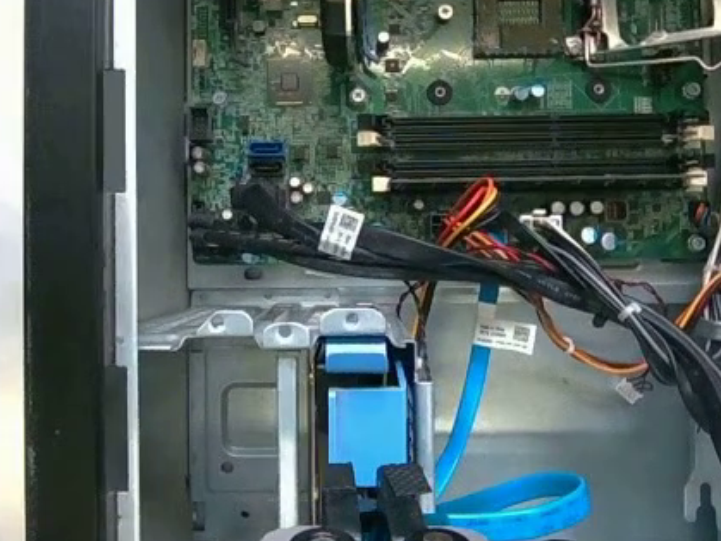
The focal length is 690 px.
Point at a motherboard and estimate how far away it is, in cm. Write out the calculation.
Pixel: (391, 6)
Endpoints: (190, 37), (666, 37)
Size in the image = 666 - 190 = 476 px
Real size ≈ 22.0 cm
Depth = focal length · real size / size in the image = 690 · 22.0 / 476 = 31.9 cm
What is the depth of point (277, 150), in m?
0.319
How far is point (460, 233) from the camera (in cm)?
26.2
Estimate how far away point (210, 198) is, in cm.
32.6
